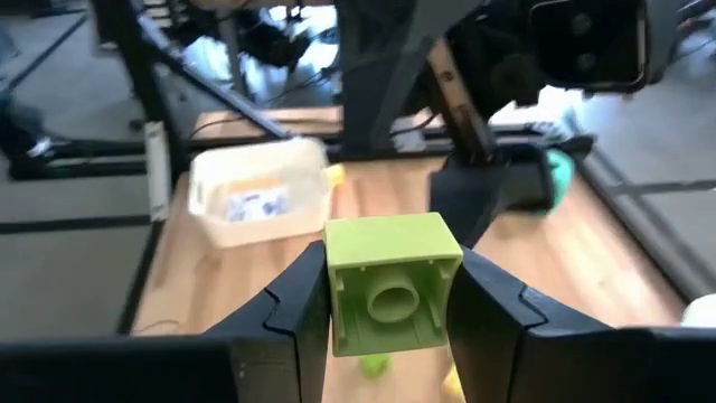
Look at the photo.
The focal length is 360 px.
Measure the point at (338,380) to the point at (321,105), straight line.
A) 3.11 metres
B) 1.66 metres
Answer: B) 1.66 metres
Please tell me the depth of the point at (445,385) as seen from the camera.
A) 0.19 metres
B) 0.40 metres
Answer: B) 0.40 metres
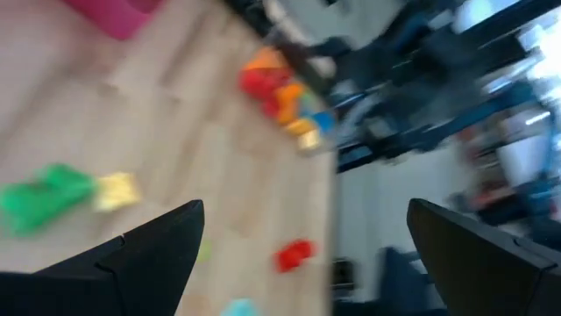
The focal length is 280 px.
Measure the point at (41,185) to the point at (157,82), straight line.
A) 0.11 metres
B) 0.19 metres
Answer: B) 0.19 metres
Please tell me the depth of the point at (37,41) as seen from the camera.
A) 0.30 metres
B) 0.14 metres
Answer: A) 0.30 metres
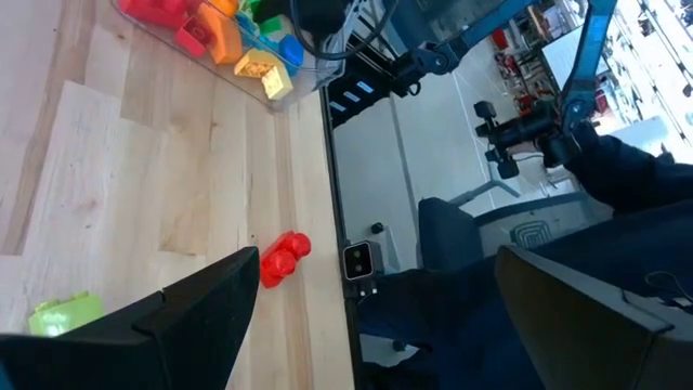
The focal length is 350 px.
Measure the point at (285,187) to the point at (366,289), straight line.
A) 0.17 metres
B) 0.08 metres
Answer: A) 0.17 metres
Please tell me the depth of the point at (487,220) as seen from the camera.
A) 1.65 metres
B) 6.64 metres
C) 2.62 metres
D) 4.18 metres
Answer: A) 1.65 metres
